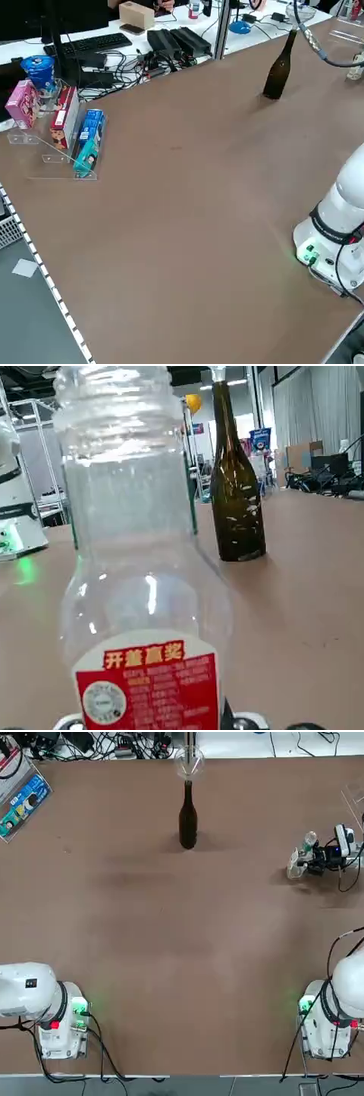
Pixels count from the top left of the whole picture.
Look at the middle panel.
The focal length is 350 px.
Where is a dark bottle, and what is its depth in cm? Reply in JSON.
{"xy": [237, 497], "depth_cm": 58.0}
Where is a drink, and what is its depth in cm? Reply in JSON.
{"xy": [139, 585], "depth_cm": 10.3}
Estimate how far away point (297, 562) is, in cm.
55.7
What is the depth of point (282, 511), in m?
1.013
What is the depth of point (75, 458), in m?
0.101
